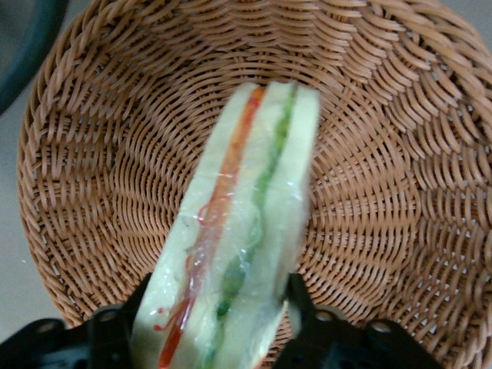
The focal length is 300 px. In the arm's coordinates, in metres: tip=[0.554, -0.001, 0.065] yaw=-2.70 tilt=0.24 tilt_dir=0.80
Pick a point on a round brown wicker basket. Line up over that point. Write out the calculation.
Round brown wicker basket: at (135, 82)
Going straight down, the gripper lands at: (226, 283)
Offset right in the picture ≈ -0.070 m
Offset up in the picture ≈ 0.111 m
Picture right, in the arm's axes = (cos(yaw), sin(yaw)) = (cos(-2.70), sin(-2.70)) = (-0.904, -0.427)
Picture up, in the arm's axes = (-sin(yaw), cos(yaw)) = (0.427, -0.904)
Move = offset right × picture right + offset up × picture up = -0.070 × (-0.904, -0.427) + 0.111 × (0.427, -0.904) = (0.111, -0.070) m
Goal = tip + move = (0.554, -0.001) + (0.111, -0.070) = (0.665, -0.071) m
Distance to move = √(0.111² + (-0.070)²) = 0.131 m
Lined up before moving (within 0.02 m)? 0.131 ≥ 0.02, so no
